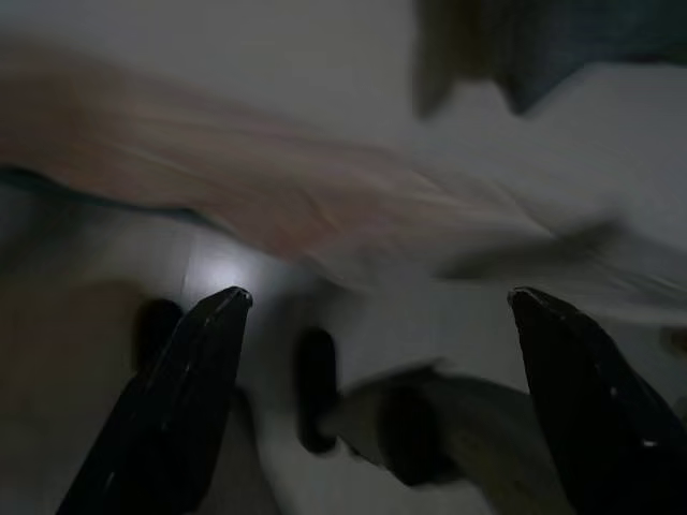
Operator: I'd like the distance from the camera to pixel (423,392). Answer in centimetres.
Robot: 35.4
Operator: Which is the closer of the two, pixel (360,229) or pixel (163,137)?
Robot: pixel (163,137)
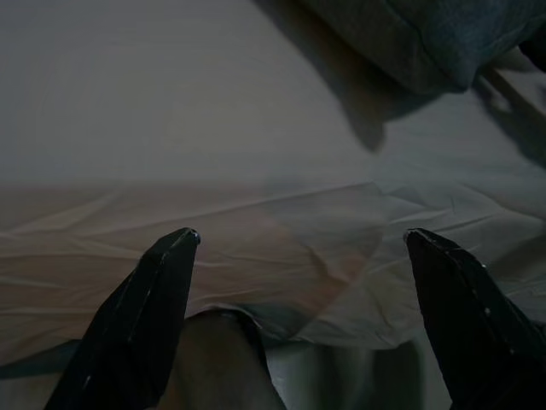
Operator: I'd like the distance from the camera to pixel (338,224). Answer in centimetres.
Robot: 21.9
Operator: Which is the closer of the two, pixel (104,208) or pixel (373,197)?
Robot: pixel (104,208)
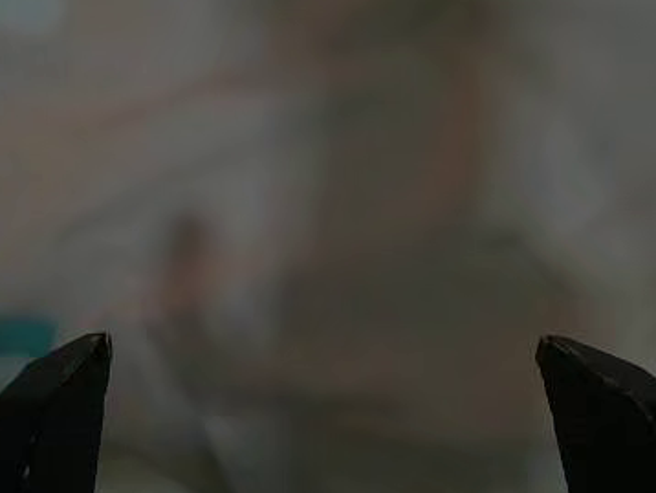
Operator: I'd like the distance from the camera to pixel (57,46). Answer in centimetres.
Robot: 21.2
